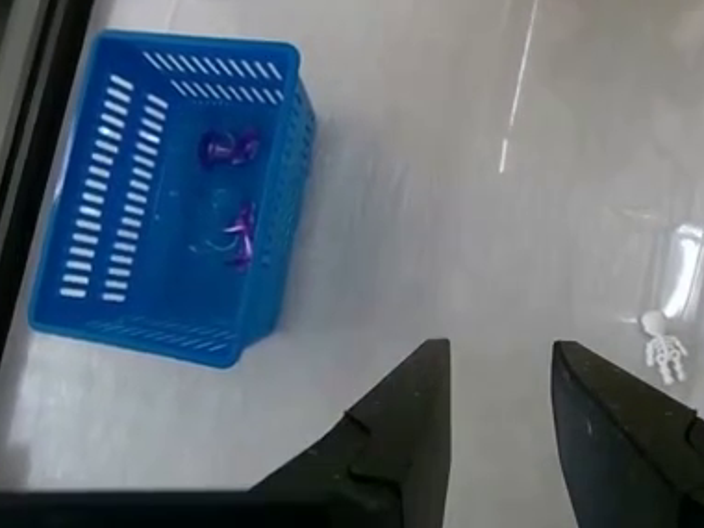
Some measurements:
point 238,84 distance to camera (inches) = 13
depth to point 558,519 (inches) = 11
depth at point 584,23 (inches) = 12
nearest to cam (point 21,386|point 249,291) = point 249,291
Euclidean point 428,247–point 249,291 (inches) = 4
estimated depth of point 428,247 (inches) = 12
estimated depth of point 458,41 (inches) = 13
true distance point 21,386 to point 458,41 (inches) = 13
